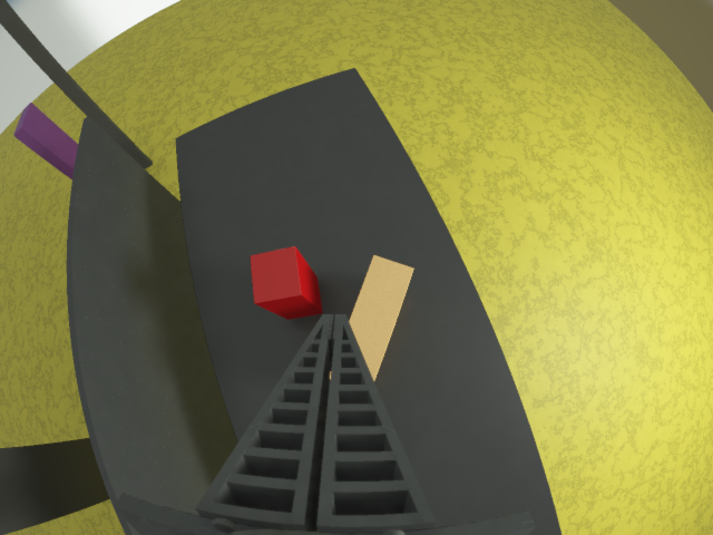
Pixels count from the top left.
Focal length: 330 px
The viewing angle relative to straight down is 17 degrees.
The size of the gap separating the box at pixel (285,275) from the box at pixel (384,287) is 7.3 cm.
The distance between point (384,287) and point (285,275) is 15.4 cm.
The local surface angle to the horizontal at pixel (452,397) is 0 degrees.
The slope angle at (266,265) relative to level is 0 degrees.
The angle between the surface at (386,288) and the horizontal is 0 degrees.
